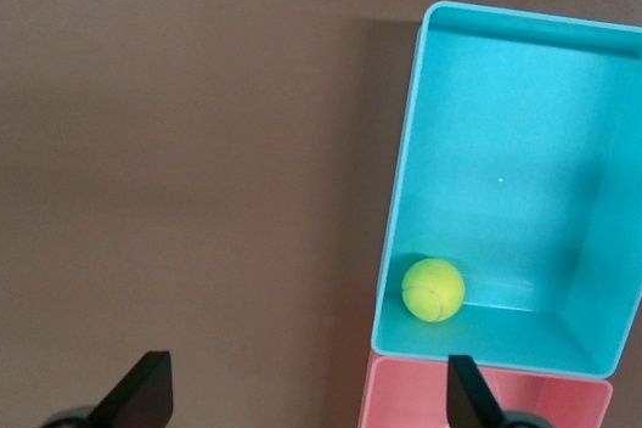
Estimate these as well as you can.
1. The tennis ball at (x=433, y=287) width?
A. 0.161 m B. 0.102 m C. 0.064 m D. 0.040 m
C.
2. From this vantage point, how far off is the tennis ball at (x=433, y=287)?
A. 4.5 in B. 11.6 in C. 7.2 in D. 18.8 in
D.
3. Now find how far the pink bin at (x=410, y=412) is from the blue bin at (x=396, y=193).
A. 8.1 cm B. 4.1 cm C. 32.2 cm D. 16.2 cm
C.
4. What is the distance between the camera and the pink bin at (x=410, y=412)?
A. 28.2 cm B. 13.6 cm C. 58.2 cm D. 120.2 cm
C.
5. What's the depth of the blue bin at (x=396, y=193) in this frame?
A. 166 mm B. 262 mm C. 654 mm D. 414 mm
D.
